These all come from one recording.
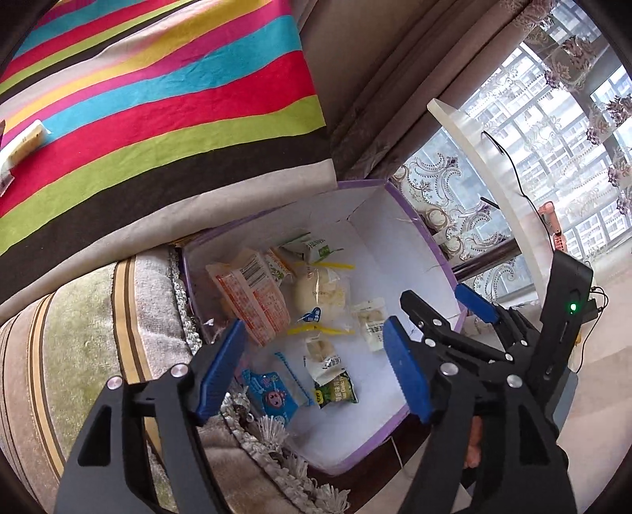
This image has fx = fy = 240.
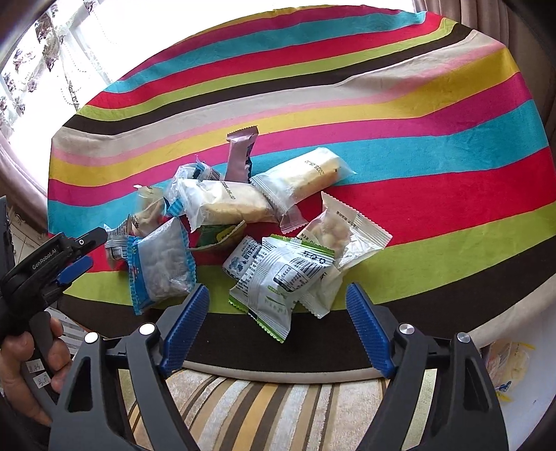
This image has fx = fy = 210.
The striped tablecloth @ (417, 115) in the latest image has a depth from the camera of 22.1 centimeters.
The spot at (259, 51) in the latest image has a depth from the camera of 34.4 centimeters.
